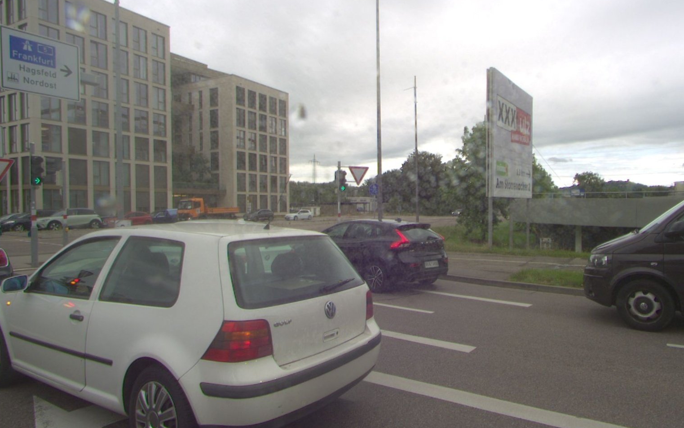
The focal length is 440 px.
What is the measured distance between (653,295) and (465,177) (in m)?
26.1

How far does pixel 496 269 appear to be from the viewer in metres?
10.9

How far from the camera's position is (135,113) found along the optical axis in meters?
60.8

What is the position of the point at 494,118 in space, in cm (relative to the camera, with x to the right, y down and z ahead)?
(518, -314, 1463)

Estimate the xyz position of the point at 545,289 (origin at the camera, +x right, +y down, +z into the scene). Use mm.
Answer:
(4165, 1493, 8733)

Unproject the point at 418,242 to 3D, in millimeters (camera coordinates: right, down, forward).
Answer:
(1520, 533, 8593)

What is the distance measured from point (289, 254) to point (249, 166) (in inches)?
3035

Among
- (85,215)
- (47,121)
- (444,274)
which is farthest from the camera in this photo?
(47,121)

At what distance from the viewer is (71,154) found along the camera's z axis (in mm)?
54292

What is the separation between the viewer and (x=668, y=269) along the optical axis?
549cm

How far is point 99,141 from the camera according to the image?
197 ft

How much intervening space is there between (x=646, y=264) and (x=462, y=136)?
2751cm

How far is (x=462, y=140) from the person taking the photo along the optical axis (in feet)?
105

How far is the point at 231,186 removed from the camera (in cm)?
7588

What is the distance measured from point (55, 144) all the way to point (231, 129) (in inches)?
1073

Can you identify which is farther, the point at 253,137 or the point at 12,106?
the point at 253,137

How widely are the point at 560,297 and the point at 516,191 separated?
9346 mm

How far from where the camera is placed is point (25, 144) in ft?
174

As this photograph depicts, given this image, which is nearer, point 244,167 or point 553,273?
point 553,273

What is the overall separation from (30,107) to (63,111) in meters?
3.10

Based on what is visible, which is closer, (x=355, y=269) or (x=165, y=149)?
(x=355, y=269)

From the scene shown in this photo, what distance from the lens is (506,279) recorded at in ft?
31.6

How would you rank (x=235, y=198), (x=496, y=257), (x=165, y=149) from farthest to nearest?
(x=235, y=198) → (x=165, y=149) → (x=496, y=257)
